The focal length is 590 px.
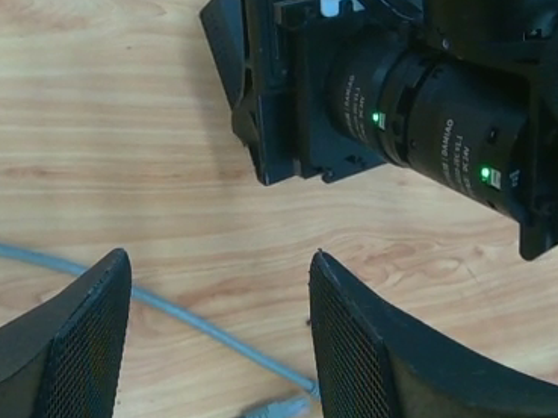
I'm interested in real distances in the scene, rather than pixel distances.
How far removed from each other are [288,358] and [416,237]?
16.1cm

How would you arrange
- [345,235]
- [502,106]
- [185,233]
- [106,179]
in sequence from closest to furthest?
1. [502,106]
2. [106,179]
3. [185,233]
4. [345,235]

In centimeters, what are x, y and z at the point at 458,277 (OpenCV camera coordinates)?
(14.5, 5.5, 49.5)

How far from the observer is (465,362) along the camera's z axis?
8.6 centimetres

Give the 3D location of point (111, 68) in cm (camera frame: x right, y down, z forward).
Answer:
(-10.3, -8.6, 35.2)

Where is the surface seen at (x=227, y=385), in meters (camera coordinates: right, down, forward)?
(-0.030, 0.103, 0.346)

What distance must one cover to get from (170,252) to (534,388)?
0.941 feet

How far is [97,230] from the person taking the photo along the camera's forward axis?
321 mm

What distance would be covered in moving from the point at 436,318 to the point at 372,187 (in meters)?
0.112

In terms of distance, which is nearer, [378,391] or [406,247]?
[378,391]

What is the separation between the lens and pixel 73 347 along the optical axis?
0.299 feet

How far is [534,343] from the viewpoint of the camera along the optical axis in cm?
53.2

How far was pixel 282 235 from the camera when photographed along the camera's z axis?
398mm

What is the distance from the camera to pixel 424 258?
0.476 meters

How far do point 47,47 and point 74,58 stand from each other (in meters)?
0.017

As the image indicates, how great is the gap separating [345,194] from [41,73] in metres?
0.229

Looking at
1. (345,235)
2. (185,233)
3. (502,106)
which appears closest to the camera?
(502,106)

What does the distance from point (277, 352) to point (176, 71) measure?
0.625 ft

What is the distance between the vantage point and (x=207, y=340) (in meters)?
0.346

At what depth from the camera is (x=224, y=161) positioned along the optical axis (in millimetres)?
385

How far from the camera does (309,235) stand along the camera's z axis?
0.411 m

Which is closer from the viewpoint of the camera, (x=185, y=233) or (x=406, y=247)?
(x=185, y=233)

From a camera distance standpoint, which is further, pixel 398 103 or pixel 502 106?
pixel 398 103
